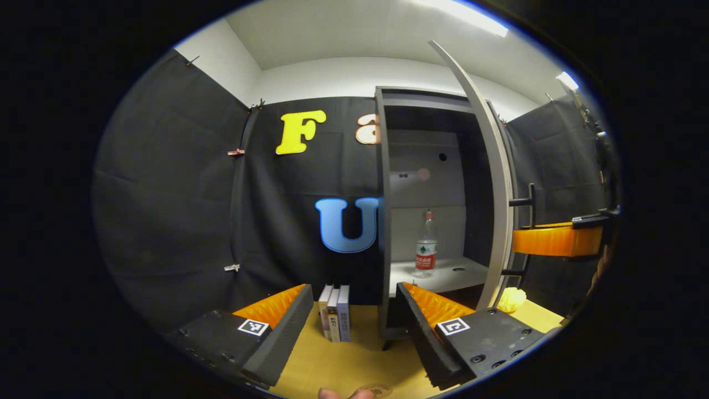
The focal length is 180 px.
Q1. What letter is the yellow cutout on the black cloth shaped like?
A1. It is shaped like a capital F.

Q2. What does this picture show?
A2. A fisheye view shows a gripper with orange pads in front of an open grey cabinet holding a bottle, with black cloth, large colourful letters and some books nearby.

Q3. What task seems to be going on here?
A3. Opening or closing a cabinet door.

Q4. which one is more distant the white shelf seen at (x=454, y=275) or the cabinet seen at (x=424, y=167)
A4. the cabinet

